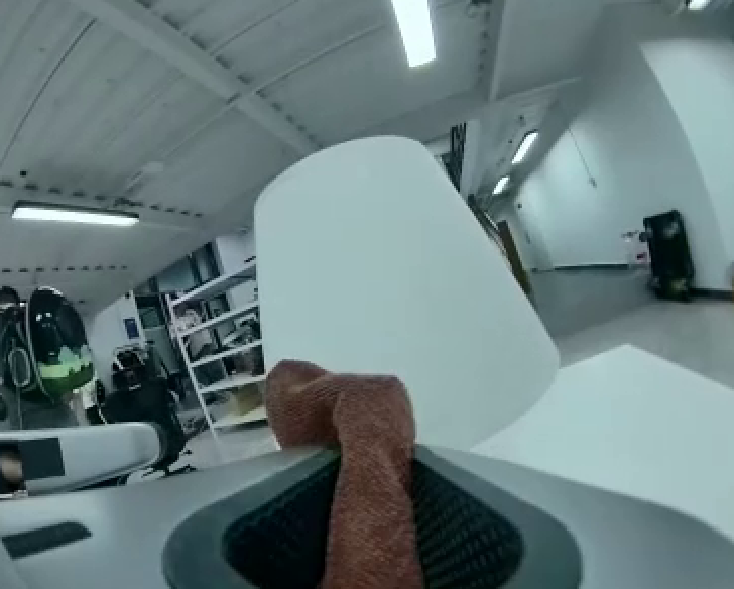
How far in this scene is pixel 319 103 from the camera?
2.542 metres

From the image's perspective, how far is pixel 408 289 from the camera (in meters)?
0.150

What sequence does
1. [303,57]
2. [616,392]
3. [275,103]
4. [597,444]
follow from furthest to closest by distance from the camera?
[275,103] > [303,57] > [616,392] > [597,444]

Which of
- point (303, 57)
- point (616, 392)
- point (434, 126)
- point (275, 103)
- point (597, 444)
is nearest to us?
point (597, 444)

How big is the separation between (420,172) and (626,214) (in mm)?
4151

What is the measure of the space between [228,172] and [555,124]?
439.2cm

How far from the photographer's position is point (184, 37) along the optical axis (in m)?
1.342

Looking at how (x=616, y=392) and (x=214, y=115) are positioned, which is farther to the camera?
(x=214, y=115)

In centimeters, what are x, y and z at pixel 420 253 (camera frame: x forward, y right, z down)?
(15.5, 2.8, -2.2)

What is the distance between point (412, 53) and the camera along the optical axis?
165.0cm

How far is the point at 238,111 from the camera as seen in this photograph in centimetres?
228.1

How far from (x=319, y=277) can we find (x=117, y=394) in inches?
105.88

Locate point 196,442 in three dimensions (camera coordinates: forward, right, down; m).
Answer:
(3.439, -2.222, 1.923)

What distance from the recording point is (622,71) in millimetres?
1952

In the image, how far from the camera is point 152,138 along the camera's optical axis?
210.7cm

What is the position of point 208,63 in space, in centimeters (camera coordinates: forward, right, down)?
(156.1, -103.3, -149.0)

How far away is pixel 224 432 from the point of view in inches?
140.42

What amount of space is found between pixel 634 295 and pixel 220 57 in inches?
177.24

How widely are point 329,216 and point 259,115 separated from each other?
2.585 m

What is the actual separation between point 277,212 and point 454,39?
9.638ft

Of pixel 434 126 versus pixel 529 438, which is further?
pixel 434 126

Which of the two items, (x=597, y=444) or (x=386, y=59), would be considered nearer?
(x=597, y=444)

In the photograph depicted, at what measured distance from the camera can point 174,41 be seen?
4.154 feet
